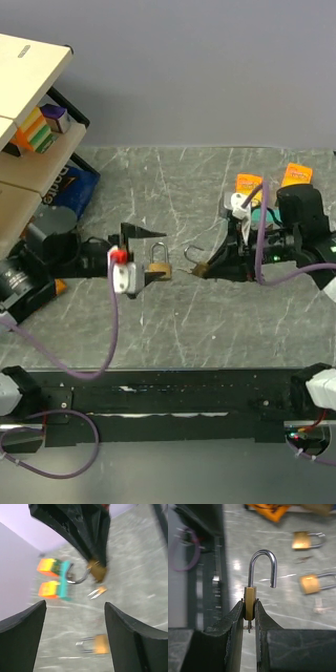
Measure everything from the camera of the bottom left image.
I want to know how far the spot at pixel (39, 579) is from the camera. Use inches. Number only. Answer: 32.3
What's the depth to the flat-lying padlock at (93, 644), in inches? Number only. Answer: 18.3
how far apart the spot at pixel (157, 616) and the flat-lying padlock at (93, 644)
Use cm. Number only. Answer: 22.1
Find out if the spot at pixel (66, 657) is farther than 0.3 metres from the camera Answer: Yes
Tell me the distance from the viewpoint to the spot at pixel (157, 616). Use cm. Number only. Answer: 38.7
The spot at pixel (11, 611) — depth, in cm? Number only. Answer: 68.9
